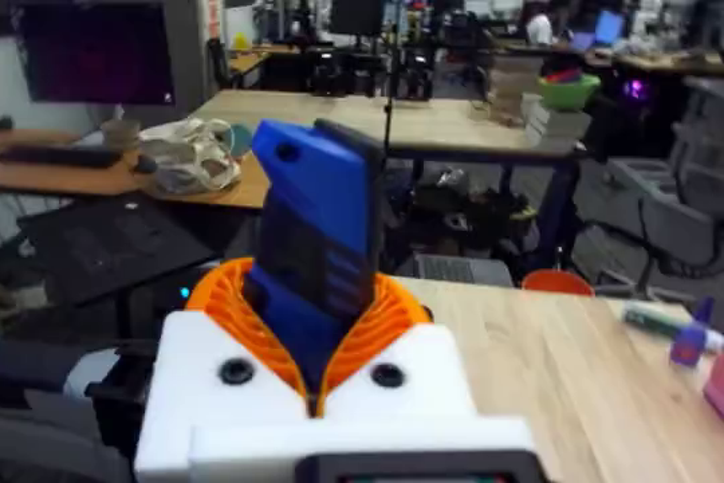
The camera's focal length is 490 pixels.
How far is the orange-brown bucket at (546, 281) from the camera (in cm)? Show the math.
True size ≈ 14.3 cm
Opposite edges: (525, 277), (589, 284)
Apparent size = sqrt((589 - 525)^2 + (284 - 277)^2) = 64 px
Depth = focal length * true size / apparent size = 490 * 14.3 / 64 = 109.5 cm
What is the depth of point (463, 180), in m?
2.61
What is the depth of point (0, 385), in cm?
39.5
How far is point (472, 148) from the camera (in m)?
1.99
